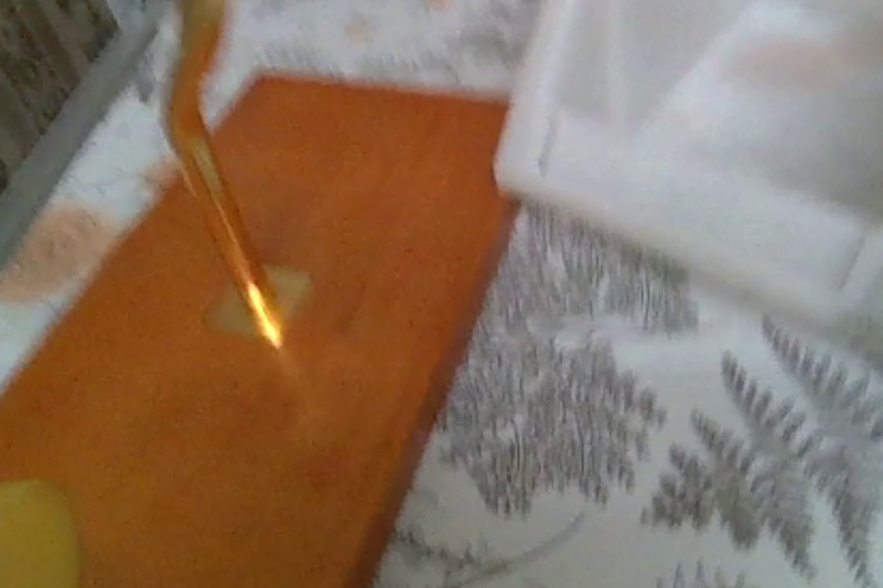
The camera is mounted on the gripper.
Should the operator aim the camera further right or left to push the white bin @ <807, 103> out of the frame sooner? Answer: left
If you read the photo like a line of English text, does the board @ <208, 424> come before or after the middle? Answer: before
